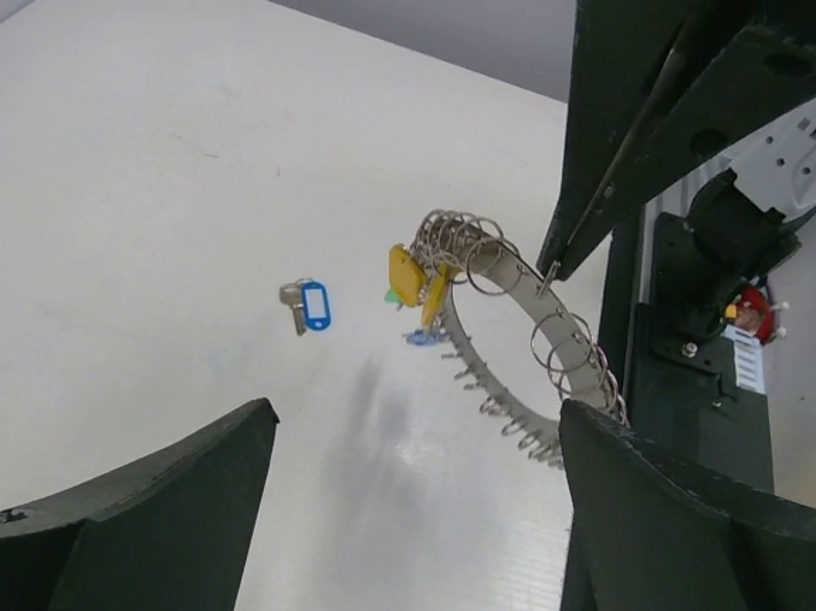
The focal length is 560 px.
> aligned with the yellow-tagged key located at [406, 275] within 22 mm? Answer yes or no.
no
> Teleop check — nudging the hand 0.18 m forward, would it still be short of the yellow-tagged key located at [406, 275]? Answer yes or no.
no
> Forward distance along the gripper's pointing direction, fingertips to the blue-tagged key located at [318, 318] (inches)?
roughly 9.4 in
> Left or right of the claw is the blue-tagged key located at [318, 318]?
left
